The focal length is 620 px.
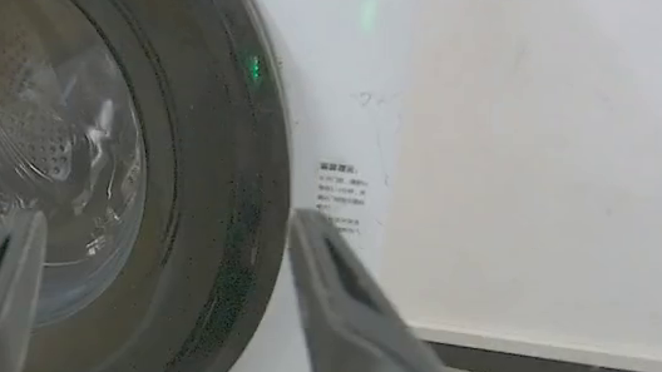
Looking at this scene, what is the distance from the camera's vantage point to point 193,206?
0.378 metres

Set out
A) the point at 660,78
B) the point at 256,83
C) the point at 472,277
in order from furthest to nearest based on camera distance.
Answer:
1. the point at 472,277
2. the point at 660,78
3. the point at 256,83

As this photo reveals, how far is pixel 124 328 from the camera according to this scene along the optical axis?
1.385 ft

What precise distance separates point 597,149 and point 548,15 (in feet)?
0.624

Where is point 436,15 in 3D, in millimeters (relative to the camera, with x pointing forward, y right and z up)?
(848, 127, 216)

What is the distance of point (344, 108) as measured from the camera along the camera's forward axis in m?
0.385

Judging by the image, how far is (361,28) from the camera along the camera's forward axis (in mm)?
369

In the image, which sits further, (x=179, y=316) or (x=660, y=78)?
(x=660, y=78)

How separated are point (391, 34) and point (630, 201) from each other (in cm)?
68.3

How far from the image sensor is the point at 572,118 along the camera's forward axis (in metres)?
0.904

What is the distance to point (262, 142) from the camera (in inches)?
13.94

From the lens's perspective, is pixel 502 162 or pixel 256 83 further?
pixel 502 162

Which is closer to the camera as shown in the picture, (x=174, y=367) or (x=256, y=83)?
(x=256, y=83)

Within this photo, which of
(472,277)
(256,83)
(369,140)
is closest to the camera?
(256,83)

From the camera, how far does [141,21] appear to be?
346 mm

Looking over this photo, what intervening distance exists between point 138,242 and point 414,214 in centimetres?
60.1

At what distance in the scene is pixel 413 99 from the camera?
0.892 meters

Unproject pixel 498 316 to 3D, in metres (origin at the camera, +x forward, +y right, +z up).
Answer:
(1.012, 0.238, -0.194)

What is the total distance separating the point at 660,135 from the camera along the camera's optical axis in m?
0.913

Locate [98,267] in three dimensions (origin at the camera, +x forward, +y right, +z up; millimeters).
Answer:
(452, -177, -63)

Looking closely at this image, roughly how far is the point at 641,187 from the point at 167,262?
0.737 meters

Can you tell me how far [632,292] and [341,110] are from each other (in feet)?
2.476

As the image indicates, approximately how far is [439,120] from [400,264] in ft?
0.731
